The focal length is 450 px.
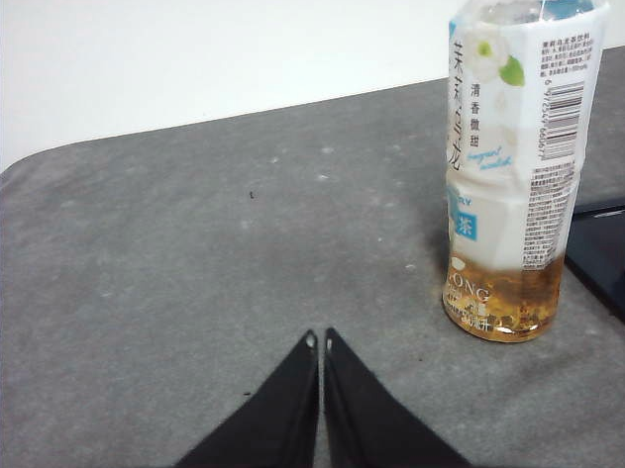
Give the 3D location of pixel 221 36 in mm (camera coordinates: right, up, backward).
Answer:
(-120, 262, -600)

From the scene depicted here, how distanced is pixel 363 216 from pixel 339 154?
139 mm

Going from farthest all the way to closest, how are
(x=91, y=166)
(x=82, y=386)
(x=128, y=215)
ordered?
(x=91, y=166)
(x=128, y=215)
(x=82, y=386)

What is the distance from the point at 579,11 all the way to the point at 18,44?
0.650 meters

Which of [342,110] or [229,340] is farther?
[342,110]

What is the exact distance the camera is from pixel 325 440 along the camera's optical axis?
0.228 metres

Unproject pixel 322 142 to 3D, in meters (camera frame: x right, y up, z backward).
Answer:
(0.012, 0.112, -0.550)

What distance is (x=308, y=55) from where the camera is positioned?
2.050 ft

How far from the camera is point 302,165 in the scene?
1.645 ft

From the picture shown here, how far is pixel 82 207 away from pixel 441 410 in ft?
1.391

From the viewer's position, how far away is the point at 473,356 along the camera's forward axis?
0.256 metres

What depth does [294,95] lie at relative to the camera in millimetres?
652

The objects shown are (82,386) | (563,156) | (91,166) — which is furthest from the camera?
(91,166)

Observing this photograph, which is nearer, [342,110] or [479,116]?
[479,116]

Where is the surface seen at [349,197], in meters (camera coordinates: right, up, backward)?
(0.035, 0.035, -0.429)

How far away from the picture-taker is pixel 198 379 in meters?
0.271

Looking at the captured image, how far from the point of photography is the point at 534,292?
0.244 metres

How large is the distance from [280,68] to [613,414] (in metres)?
0.556

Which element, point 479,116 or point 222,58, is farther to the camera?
point 222,58

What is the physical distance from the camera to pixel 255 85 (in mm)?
639

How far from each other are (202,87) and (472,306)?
0.510m

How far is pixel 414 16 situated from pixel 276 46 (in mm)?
191

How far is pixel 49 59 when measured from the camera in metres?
0.595
